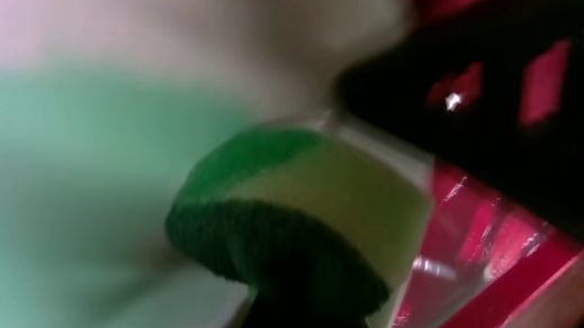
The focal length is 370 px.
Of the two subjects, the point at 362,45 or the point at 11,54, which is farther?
the point at 362,45

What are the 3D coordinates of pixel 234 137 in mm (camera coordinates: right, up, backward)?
(-15, 7, -97)

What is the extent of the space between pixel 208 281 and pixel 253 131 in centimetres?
4.7

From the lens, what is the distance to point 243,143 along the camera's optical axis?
97 mm

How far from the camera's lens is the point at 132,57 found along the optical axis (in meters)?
0.081

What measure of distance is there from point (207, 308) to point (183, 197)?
38 mm

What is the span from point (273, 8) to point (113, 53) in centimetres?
3.9

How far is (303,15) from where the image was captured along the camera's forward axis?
0.095 m

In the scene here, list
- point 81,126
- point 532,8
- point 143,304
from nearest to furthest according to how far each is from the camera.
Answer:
point 532,8 → point 81,126 → point 143,304

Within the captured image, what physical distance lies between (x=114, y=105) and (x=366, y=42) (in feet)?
0.229

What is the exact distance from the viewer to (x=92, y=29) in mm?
75

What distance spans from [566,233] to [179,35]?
9.3cm

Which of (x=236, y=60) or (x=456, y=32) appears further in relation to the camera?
(x=236, y=60)

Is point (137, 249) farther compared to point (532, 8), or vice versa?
point (137, 249)

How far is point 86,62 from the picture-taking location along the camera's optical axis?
0.245 ft

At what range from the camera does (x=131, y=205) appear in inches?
3.63

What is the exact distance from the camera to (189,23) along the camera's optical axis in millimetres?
83

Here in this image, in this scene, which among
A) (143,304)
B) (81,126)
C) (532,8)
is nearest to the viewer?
(532,8)

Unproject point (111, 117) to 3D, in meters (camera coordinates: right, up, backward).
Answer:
(-0.040, 0.011, -0.083)

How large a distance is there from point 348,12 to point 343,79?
0.070ft

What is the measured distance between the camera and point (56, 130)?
0.076 metres

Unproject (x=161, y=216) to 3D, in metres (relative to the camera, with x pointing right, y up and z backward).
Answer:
(-0.034, -0.014, -0.097)

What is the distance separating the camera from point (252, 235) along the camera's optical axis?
9.0 cm
